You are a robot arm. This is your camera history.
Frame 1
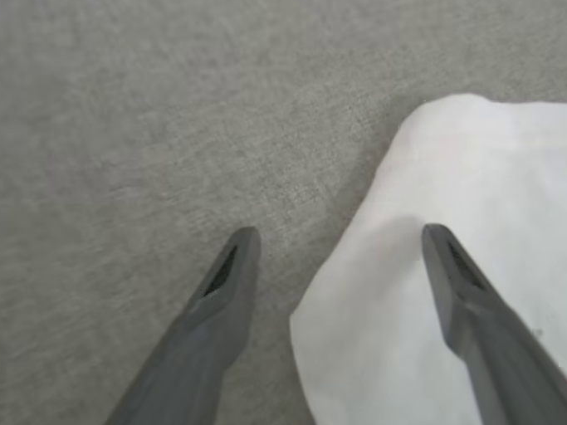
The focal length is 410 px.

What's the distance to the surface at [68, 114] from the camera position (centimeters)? Approx. 12.3 cm
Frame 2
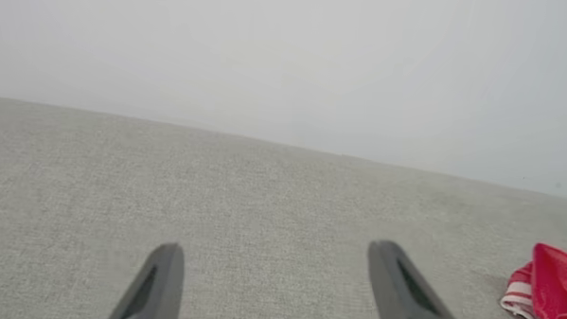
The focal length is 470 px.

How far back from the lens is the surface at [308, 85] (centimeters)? Approx. 66.9 cm
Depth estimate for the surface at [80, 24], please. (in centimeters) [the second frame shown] Approx. 60.0 cm
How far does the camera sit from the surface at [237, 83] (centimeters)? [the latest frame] Approx. 65.7 cm
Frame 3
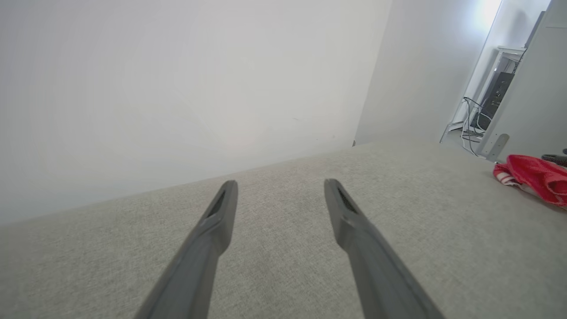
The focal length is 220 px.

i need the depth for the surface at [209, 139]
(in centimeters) Approx. 43.9 cm
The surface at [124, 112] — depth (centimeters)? Approx. 33.7 cm
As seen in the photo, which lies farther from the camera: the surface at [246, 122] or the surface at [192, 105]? The surface at [246, 122]
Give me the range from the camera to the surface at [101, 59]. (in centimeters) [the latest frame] Approx. 28.9 cm
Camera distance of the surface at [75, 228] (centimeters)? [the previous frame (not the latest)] Approx. 30.4 cm
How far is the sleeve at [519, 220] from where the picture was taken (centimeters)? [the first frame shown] Approx. 13.4 cm
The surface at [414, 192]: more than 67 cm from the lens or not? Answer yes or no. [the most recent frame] No
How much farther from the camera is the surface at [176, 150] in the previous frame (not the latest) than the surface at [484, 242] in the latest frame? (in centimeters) 21.8 cm
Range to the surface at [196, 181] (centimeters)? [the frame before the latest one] Approx. 38.7 cm
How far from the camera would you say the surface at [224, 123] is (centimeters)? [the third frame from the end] Approx. 12.9 cm
